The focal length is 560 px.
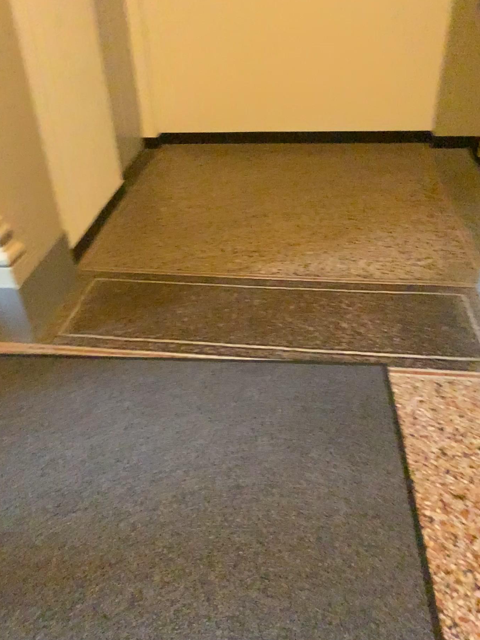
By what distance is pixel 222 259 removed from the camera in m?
3.01

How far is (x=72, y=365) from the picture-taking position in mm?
2316

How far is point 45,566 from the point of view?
1574 millimetres

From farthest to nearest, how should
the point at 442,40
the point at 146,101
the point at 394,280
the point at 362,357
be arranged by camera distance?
1. the point at 146,101
2. the point at 442,40
3. the point at 394,280
4. the point at 362,357

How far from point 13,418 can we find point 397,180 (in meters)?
2.92

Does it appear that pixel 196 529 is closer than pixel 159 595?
No

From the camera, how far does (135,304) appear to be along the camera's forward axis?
268 cm

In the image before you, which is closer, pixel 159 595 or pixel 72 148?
pixel 159 595

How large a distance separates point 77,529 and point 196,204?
241 centimetres

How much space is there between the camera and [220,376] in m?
2.22

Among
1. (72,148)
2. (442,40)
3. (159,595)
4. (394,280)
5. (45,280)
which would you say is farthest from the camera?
(442,40)

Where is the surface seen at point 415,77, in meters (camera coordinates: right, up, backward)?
(1.31, 1.81, -4.18)

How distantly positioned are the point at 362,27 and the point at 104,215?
7.63 ft

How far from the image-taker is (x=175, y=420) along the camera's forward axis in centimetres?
202

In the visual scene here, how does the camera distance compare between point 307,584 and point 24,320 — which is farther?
point 24,320

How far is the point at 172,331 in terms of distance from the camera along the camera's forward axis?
248cm

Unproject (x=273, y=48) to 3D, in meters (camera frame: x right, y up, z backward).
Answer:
(0.25, 2.03, -4.17)

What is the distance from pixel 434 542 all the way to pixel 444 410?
1.82 feet

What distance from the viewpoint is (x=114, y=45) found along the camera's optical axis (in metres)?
3.96

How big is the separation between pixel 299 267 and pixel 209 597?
5.88 ft

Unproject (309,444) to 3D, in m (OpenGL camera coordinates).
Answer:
(0.24, -0.42, -1.91)

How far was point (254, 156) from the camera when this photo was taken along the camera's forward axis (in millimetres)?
4332

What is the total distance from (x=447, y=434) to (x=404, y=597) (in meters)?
0.63
